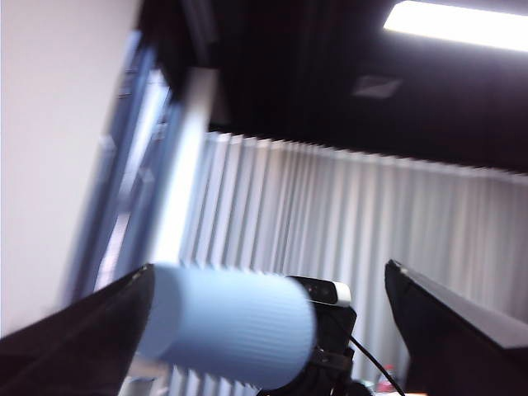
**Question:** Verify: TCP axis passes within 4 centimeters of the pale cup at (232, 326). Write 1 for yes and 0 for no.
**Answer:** 0

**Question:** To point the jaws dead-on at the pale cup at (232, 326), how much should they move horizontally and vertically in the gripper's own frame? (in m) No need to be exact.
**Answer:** Left: 0.02 meters; down: 0.06 meters.

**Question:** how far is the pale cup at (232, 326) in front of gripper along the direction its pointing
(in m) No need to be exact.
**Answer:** 0.05 meters.

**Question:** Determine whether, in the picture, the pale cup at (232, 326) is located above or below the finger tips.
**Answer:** Below.

